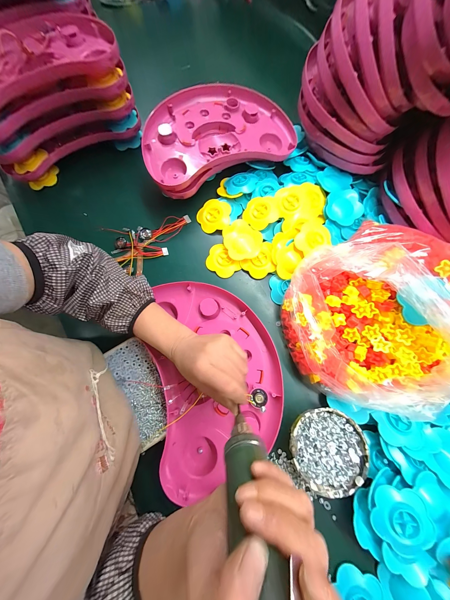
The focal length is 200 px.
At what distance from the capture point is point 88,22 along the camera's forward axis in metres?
0.396

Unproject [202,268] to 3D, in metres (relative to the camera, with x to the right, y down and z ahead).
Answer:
(-0.050, -0.070, 0.433)

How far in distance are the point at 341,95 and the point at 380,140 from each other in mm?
114

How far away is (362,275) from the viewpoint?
0.333 m

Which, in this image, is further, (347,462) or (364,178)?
(364,178)

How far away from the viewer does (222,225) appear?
44.1 cm

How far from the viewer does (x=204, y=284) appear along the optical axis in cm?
36.5

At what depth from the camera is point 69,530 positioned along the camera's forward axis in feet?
0.517

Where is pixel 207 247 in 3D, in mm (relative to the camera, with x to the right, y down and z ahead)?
(-40, -119, 446)

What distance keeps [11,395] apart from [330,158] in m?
0.652

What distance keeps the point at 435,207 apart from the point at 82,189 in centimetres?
79.3

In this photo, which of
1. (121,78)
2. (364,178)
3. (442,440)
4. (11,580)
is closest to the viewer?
(11,580)

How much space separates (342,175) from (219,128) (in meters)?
0.307

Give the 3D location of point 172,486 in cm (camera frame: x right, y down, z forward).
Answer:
(-7.7, 27.5, 29.0)

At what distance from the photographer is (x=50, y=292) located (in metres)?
0.257

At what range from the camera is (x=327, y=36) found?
374 mm

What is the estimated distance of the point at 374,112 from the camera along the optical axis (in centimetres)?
35.7

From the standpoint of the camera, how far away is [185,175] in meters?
0.431

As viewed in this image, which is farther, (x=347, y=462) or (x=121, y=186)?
(x=121, y=186)

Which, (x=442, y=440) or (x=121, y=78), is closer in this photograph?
(x=442, y=440)

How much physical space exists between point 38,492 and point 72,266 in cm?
23.6

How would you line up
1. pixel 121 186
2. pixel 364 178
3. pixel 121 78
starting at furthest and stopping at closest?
pixel 121 186 > pixel 364 178 > pixel 121 78
